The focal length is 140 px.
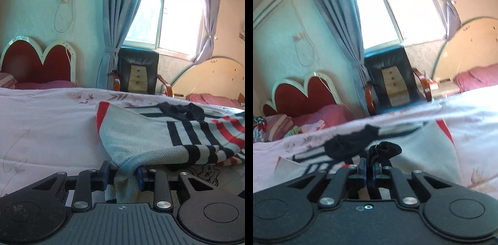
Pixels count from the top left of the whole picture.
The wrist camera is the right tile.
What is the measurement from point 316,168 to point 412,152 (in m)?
0.235

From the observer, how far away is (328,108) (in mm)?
1599

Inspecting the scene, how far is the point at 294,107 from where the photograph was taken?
1.705 metres

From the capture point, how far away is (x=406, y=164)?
0.782ft

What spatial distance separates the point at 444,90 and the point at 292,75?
1.866 meters

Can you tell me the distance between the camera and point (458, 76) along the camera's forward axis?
1361 mm

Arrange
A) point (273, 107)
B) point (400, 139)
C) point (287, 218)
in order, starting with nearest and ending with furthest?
point (287, 218) < point (400, 139) < point (273, 107)

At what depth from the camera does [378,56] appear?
1345 mm

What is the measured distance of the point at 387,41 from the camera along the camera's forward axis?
139.3 cm

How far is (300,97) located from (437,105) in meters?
1.740

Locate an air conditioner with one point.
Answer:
(262, 16)

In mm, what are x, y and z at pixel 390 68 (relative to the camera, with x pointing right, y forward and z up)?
(160, 1381, 567)

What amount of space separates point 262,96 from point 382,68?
1.983 m

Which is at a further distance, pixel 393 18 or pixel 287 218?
pixel 393 18

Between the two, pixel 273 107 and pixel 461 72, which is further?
pixel 273 107

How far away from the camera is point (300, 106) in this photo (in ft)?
5.566

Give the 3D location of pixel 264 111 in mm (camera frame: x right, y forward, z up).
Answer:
(-1812, 1760, 210)

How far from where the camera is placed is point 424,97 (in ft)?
4.003
